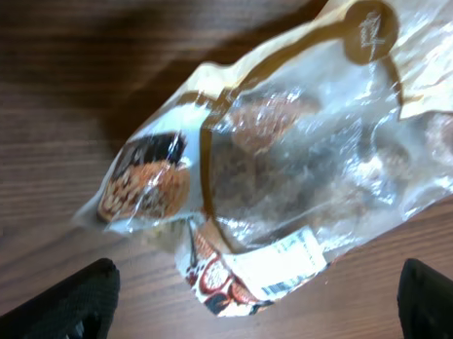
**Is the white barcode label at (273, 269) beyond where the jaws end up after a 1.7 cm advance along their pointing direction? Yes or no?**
yes

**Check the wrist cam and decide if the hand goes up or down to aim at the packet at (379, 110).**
up

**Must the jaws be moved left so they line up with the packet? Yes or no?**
no

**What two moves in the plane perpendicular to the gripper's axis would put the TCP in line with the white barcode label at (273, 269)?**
1.0 cm right and 3.3 cm down

